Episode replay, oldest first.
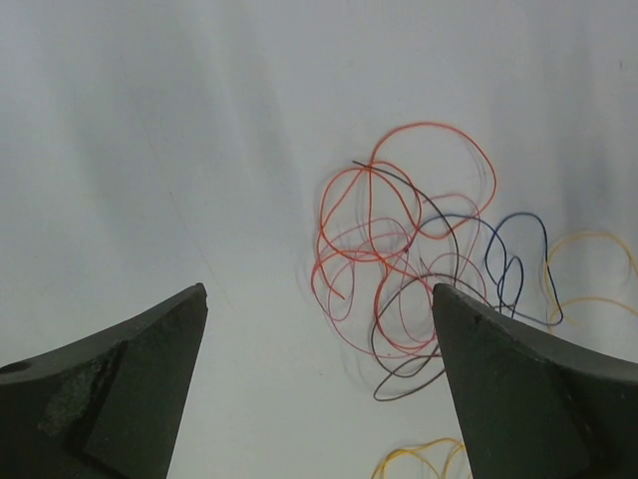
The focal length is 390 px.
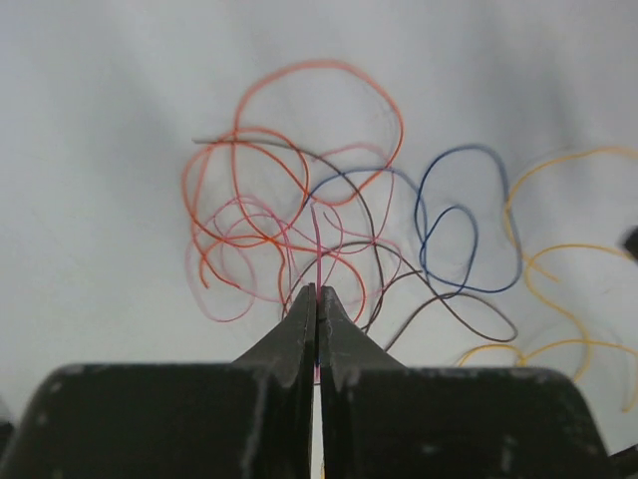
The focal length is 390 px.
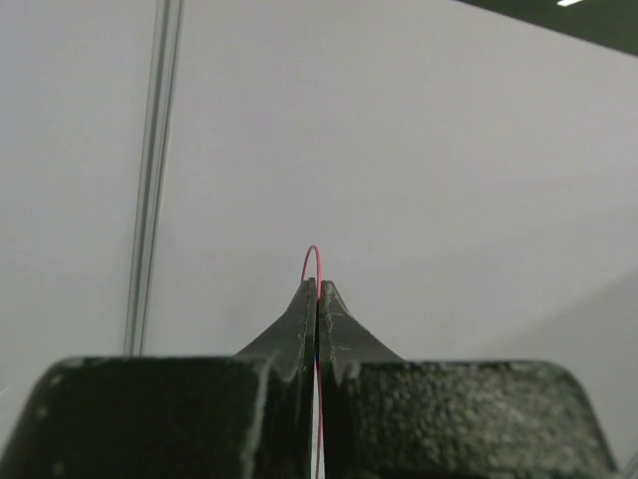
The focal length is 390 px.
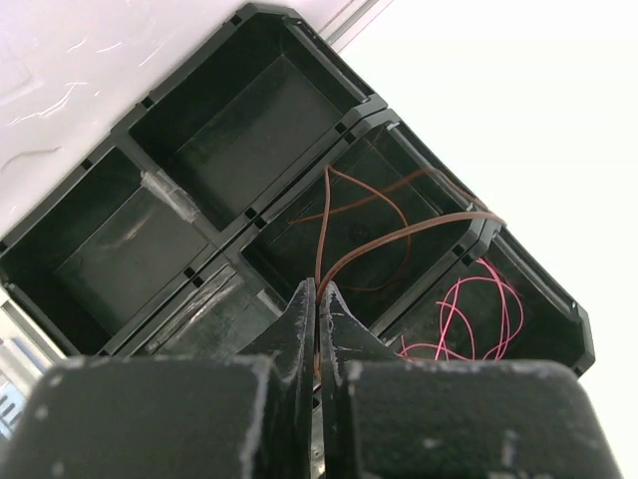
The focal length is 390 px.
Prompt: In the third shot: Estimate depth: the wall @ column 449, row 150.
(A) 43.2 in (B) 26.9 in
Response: (B) 26.9 in

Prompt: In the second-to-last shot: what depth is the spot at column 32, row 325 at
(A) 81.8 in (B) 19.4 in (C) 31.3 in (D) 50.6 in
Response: (B) 19.4 in

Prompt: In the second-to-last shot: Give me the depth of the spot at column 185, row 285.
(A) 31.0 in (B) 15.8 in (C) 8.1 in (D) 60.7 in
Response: (A) 31.0 in

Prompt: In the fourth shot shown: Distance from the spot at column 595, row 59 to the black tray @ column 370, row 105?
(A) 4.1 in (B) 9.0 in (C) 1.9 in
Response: (B) 9.0 in

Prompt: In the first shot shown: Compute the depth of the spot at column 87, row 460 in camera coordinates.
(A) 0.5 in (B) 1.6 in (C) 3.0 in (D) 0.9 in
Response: (C) 3.0 in

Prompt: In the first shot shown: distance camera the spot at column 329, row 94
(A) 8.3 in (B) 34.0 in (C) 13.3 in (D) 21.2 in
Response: (C) 13.3 in

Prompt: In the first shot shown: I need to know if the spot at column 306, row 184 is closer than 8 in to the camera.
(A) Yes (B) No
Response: (B) No

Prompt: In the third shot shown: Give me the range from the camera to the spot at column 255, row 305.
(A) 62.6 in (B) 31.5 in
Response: (B) 31.5 in

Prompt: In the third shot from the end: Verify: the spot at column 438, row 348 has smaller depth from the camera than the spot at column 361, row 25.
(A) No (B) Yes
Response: (A) No

